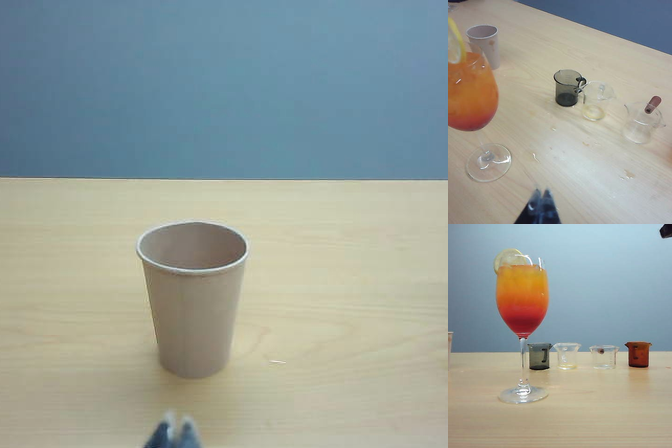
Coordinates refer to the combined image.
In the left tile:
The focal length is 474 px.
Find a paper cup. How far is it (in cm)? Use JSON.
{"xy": [191, 298], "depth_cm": 29.6}
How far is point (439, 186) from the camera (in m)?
0.701
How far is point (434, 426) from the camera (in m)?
0.301
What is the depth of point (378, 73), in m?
0.659
